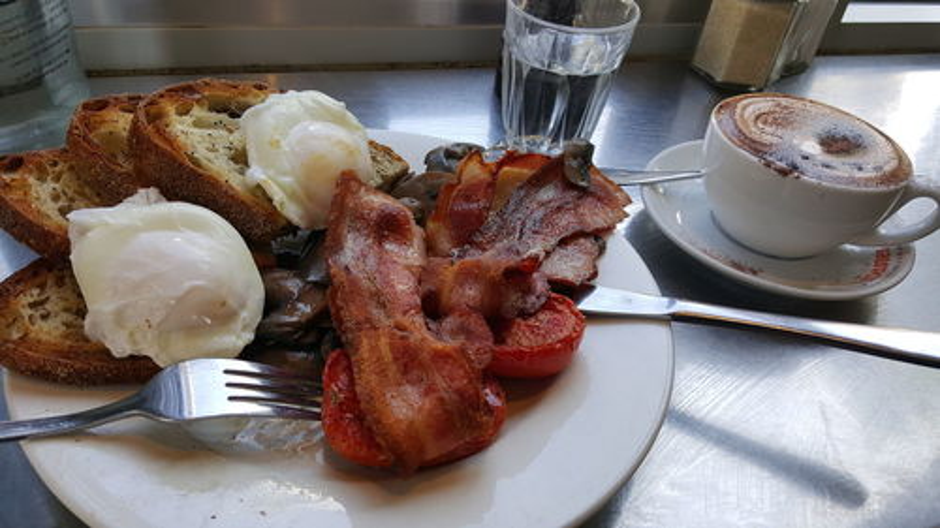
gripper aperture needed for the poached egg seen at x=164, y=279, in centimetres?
about 7 centimetres
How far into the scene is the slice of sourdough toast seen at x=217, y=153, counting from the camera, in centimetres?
about 40 centimetres
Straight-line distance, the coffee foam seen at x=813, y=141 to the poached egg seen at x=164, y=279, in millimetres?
about 302 millimetres
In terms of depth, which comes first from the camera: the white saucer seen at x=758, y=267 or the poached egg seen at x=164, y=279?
the poached egg
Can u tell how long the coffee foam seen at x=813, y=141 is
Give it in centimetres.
about 10 centimetres
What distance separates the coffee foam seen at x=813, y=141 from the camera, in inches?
about 18 inches
